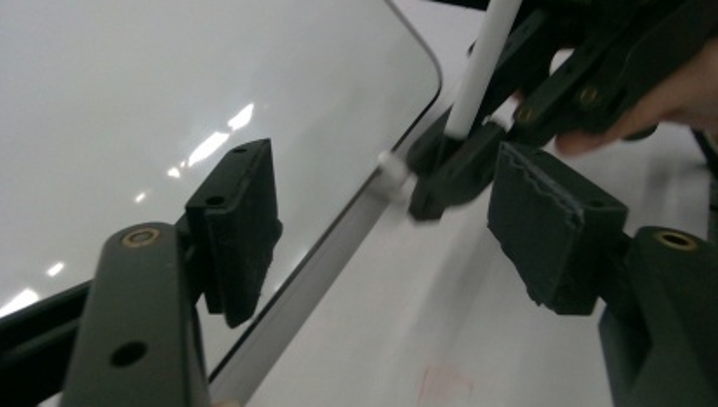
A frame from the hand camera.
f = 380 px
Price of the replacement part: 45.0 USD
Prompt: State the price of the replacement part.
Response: 45.0 USD

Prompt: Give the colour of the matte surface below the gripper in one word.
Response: white

Prompt: Is the point at x=352, y=44 more remote from the camera than the point at x=491, y=348? (yes/no)
Response: Yes.

Prompt: Of the spot seen at x=393, y=169 and the white rod seen at x=484, y=68, which one is farther from the camera?
Response: The spot seen at x=393, y=169.

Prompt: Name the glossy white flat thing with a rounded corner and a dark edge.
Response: a glossy white board or panel

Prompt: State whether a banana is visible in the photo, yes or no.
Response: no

